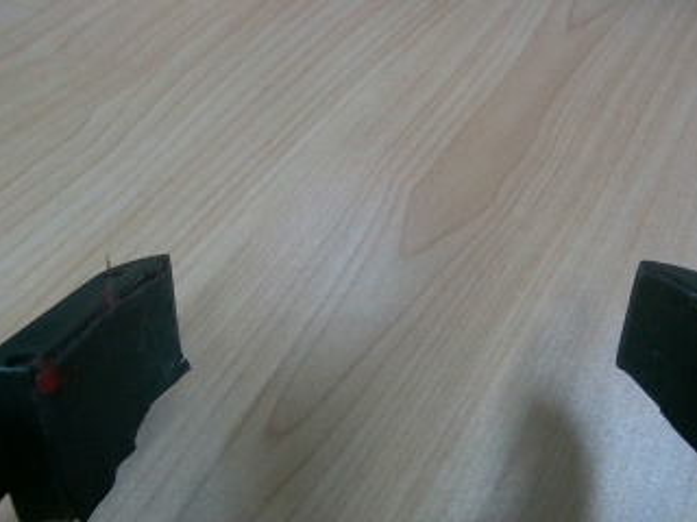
How much distance separates the camera from point column 539, row 96? Use cm.
=> Roughly 16.5 cm from the viewpoint.
Determine whether point column 205, row 38 or point column 40, row 286 is closer to the camera.
=> Point column 40, row 286 is nearer the lens.
Measure the straight-line distance from point column 129, row 46 to point column 40, row 286. Use cm.
=> Somewhere around 11.6 cm.
closest to cam between point column 528, row 331 and point column 129, row 46?
=> Point column 528, row 331 is closer to the camera.
